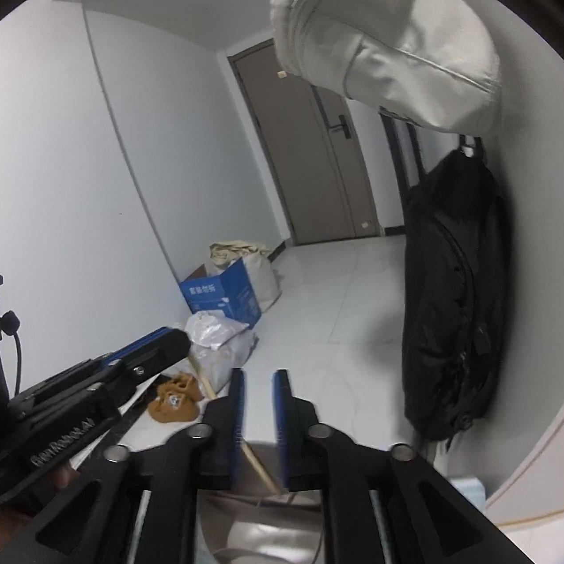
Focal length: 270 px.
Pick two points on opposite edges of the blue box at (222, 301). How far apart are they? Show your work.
Real span ≈ 34.4 cm
Endpoints: (193, 313), (252, 290)
Span in pixels = sqrt((252 - 193)^2 + (313 - 290)^2) = 63 px
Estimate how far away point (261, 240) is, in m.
2.21
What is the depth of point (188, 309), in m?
1.45
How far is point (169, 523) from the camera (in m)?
0.04
